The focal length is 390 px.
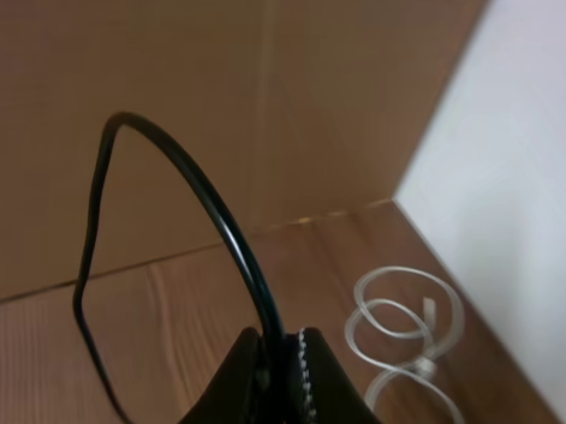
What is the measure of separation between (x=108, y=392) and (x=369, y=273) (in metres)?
0.315

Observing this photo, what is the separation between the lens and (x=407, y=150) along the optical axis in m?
0.499

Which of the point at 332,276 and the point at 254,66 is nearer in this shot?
the point at 254,66

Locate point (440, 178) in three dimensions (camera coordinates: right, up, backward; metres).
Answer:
(0.193, 0.041, -0.479)

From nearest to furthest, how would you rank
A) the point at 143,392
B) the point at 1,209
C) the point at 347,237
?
the point at 1,209 < the point at 143,392 < the point at 347,237

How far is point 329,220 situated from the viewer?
0.540 metres

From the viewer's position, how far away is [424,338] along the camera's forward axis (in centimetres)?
44.3

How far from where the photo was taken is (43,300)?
0.416m

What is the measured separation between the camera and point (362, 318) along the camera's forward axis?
1.475 feet

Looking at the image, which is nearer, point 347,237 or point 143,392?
point 143,392

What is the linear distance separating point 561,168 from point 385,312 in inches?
9.15

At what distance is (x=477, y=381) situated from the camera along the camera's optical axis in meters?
0.417

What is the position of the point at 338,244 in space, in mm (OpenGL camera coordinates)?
(73, -43, -514)

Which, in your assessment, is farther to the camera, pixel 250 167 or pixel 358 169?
pixel 358 169

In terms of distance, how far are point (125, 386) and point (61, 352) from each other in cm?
7.5

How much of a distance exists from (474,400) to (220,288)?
297mm

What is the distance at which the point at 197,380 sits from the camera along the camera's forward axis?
0.384 m

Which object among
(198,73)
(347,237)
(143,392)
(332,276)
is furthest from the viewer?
(347,237)

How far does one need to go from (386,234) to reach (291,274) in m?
0.150

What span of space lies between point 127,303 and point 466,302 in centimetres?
40.1

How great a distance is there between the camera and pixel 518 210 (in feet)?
1.282

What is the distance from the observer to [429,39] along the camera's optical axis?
0.375 m

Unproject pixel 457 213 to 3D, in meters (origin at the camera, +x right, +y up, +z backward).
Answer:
(0.209, -0.001, -0.467)
